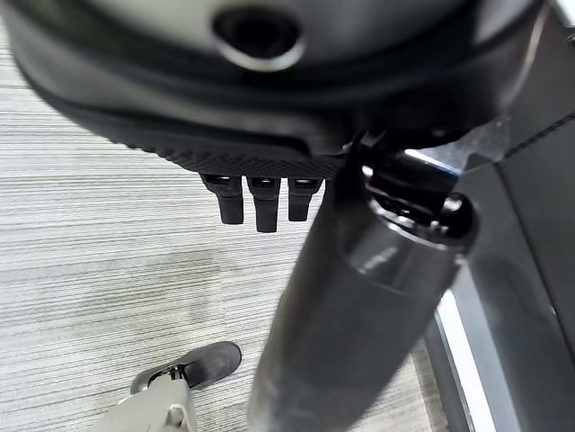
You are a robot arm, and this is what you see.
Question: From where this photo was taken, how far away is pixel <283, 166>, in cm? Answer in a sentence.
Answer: Measured from the camera, pixel <283, 166> is 7.8 cm away.

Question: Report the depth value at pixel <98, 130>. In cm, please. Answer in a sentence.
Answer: Pixel <98, 130> sits 6.3 cm from the camera.

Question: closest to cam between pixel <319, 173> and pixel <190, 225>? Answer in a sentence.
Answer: Checking pixel <319, 173> against pixel <190, 225>, the one with less depth is pixel <319, 173>.

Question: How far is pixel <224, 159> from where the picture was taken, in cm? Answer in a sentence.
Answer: Looking through the camera, pixel <224, 159> is about 7.7 cm away.

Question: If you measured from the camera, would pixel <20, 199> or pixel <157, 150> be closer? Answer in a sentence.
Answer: Of pixel <20, 199> and pixel <157, 150>, the shallower in depth is pixel <157, 150>.

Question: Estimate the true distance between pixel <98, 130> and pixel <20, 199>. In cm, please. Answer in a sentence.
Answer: Pixel <98, 130> and pixel <20, 199> are 66.6 cm apart.

